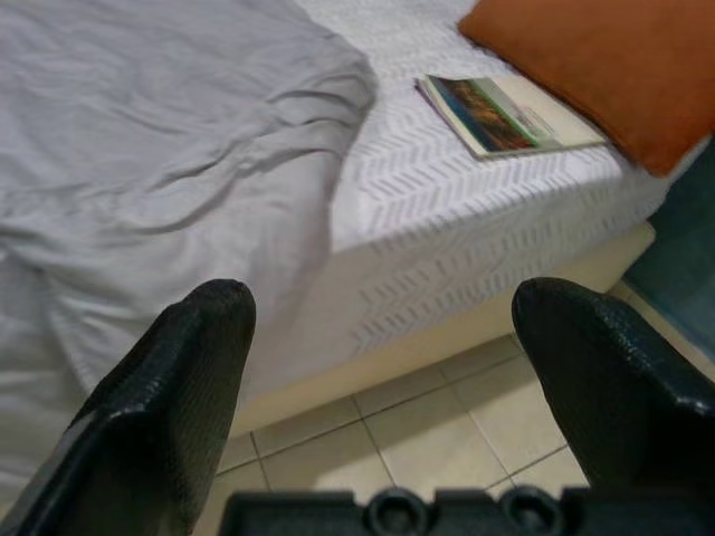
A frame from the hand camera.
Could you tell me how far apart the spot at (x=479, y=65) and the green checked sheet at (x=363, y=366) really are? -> I'd need a view that shows the green checked sheet, and this one doesn't.
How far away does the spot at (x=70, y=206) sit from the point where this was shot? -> ~411 millimetres
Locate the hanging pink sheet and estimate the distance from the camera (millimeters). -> I can't spot any hanging pink sheet.
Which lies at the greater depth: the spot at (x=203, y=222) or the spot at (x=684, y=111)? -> the spot at (x=684, y=111)
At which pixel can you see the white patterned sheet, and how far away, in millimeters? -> (x=447, y=191), 541 millimetres
